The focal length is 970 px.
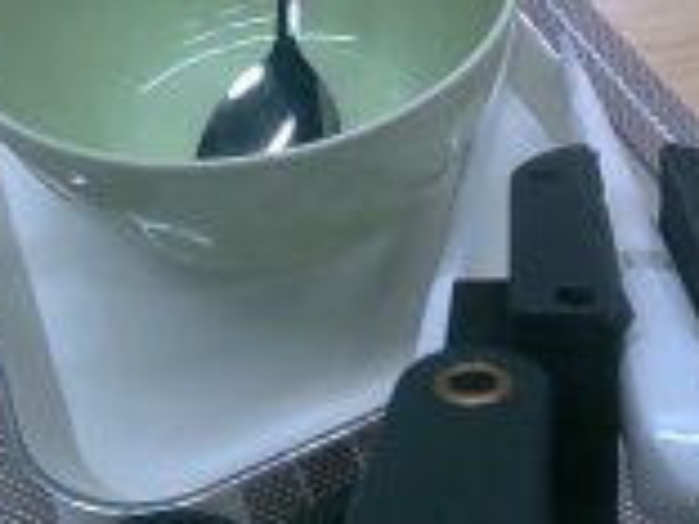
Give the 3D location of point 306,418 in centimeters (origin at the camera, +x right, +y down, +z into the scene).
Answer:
(-0.8, 3.4, 21.9)

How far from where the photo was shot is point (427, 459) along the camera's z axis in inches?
2.54

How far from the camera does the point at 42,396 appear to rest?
0.220 m

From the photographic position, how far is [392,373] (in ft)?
0.735

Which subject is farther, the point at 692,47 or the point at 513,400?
the point at 692,47

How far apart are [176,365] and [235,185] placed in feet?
0.211

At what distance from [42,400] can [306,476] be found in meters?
0.057

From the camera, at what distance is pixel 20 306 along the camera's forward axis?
0.236m

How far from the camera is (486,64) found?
192 millimetres

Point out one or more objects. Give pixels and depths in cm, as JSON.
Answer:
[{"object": "white square tray", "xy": [132, 378], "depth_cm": 22.9}, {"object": "pale green bowl", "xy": [145, 20], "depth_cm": 25.5}]

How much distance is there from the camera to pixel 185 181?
0.179m

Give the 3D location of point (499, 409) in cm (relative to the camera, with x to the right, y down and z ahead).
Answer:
(1.1, 1.0, 6.8)

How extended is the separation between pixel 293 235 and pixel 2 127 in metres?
0.057

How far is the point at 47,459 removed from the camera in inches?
8.02

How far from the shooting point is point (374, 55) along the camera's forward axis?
0.262 meters

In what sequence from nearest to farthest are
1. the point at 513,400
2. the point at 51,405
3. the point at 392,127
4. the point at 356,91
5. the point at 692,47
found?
the point at 513,400
the point at 392,127
the point at 51,405
the point at 356,91
the point at 692,47
